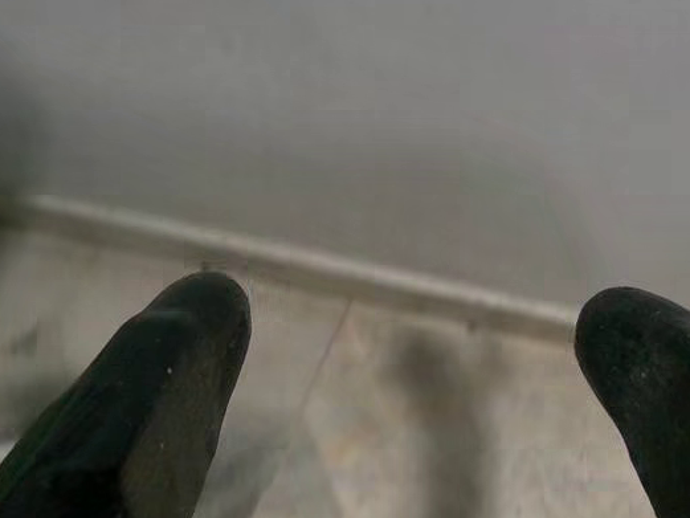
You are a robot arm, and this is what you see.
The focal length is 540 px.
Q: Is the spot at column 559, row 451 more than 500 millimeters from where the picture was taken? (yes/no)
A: yes
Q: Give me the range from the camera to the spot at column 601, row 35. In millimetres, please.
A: Estimated at 334 millimeters.
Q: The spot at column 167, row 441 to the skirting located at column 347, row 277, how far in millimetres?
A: About 646 millimeters.
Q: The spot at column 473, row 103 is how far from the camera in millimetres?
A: Its depth is about 411 millimeters.
